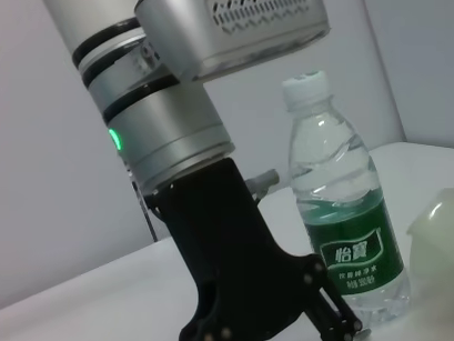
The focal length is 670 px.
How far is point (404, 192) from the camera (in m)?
0.730
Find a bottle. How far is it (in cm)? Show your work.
Position in the image: (332, 169)
Endpoints: (303, 75), (377, 322)
Size in pixels = √((377 - 303)² + (322 - 75)²) = 258 px
Actual size ≈ 17.9 cm
Depth = focal length × actual size / size in pixels = 670 × 17.9 / 258 = 46.5 cm
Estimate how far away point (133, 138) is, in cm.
32.3
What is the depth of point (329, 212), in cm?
44.9
